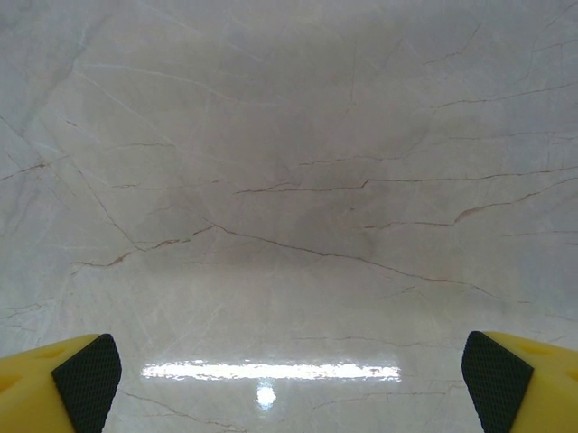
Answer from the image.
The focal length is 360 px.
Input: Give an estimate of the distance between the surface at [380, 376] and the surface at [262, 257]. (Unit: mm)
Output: 64 millimetres.
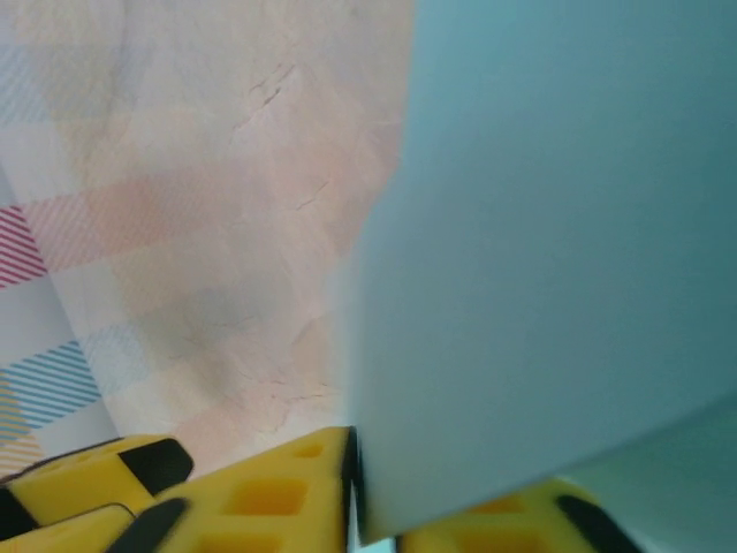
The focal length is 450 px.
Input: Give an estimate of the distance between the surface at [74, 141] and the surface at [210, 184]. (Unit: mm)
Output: 153 millimetres.
